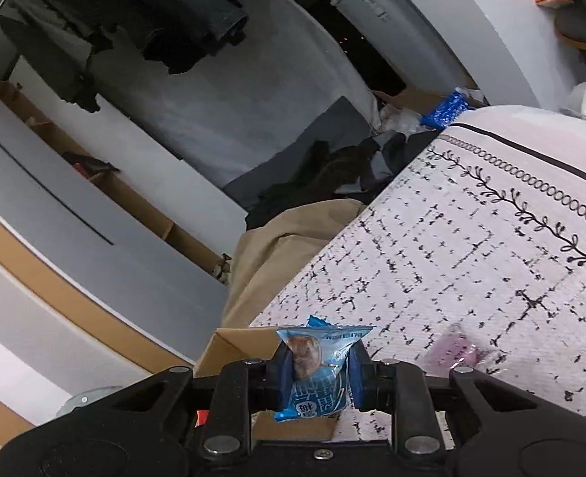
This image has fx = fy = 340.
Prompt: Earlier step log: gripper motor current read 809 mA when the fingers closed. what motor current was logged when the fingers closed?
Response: It was logged at 809 mA.

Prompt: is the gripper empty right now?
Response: No, it's holding something.

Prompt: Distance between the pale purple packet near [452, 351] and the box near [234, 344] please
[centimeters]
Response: 27

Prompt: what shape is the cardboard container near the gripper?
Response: It's a rectangular, open-topped box.

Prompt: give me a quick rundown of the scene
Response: A black gripper is holding a shiny blue packet in front of an open cardboard box. Behind it is a white patterned cloth surface with a pinkish-purple packet and another blue packet further back. Dark and tan fabric is piled beside it, with a grey cabinet-like panel on the left and dark clothes hanging at the top.

